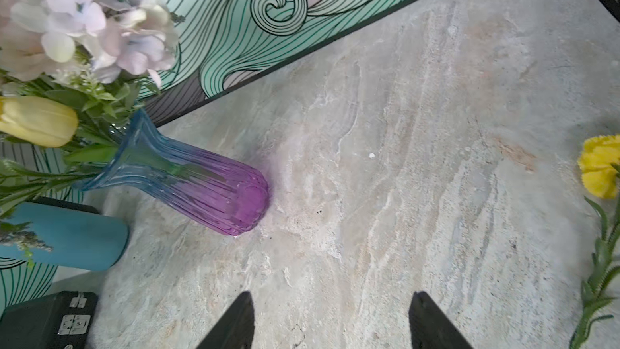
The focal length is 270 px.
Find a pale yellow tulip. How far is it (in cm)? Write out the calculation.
Position in the image: (33, 121)
Edges: (24, 139), (39, 97)
Apparent span = √((39 − 24)² + (139 − 97)²) = 45 px
Physical span ≈ 3.0 cm
Distance from the camera = focal length × physical span ÷ apparent span = 270 × 3.0 ÷ 45 = 18.0 cm
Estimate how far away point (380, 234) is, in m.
0.344
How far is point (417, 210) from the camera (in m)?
0.336
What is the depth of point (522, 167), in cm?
30.6
